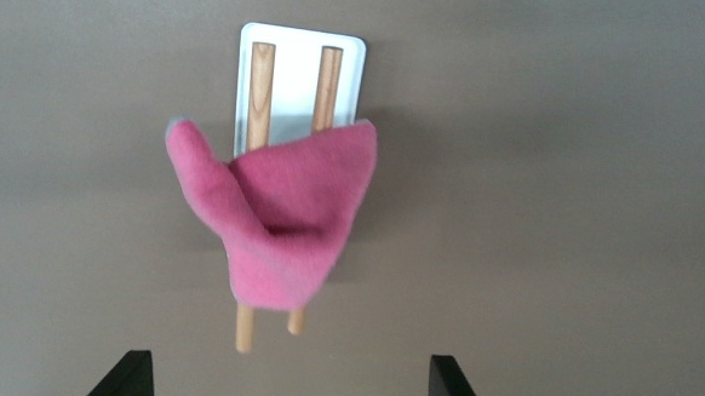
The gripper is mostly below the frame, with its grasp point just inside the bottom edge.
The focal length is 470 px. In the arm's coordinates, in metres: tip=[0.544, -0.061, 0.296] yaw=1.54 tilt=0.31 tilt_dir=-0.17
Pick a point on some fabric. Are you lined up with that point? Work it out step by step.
Fabric: pixel (281, 205)
Going straight down, the gripper lands at: (313, 217)
Offset right in the picture ~ -0.020 m
Offset up in the picture ~ 0.005 m
Picture right, in the arm's axes = (cos(yaw), sin(yaw)) = (cos(1.54), sin(1.54)) = (0.031, 1.000)
Picture up, in the arm's axes = (-sin(yaw), cos(yaw)) = (-1.000, 0.031)
Move = offset right * picture right + offset up * picture up = -0.020 * (0.031, 1.000) + 0.005 * (-1.000, 0.031) = (-0.006, -0.020) m
Target = tip + move = (0.544, -0.061) + (-0.006, -0.020) = (0.538, -0.081) m
Distance to move = sqrt((-0.006)**2 + (-0.020)**2) = 0.021 m
Lined up (within 0.02 m)? 0.021 >= 0.02, so no
